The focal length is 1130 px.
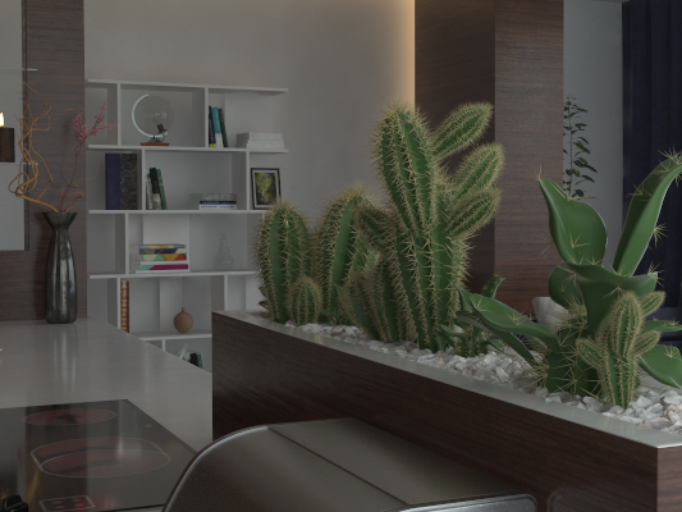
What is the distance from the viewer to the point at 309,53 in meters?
7.09

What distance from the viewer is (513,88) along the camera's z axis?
631 centimetres

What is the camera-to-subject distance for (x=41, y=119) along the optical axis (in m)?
3.64

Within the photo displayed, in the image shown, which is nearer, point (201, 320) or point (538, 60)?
point (538, 60)

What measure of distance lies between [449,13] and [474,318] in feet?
19.9

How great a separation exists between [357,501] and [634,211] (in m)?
0.34

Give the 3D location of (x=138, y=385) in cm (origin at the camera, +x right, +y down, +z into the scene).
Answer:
(-40, 26, 228)

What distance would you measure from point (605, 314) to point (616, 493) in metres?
0.17

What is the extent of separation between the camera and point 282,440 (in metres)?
1.02

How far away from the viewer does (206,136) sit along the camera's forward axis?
6.55 metres

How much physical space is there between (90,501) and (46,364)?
1295 millimetres

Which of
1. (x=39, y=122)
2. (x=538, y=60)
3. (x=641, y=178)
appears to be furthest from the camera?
(x=641, y=178)

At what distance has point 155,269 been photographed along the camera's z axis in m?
6.52

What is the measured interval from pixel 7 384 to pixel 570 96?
5.95 meters

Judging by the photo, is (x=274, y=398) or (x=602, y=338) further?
(x=274, y=398)

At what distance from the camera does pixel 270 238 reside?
58.5 inches

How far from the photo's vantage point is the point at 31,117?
3.62 m

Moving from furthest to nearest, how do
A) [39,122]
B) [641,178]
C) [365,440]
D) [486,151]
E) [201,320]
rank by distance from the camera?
[641,178], [201,320], [39,122], [486,151], [365,440]

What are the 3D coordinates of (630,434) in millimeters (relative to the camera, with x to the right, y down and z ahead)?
(189, 117, 727)

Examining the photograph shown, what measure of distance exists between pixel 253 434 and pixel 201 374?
4.56 ft

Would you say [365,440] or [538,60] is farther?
[538,60]

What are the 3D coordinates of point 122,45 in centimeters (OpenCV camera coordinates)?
(-126, -122, 667)

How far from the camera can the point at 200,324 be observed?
6.90m
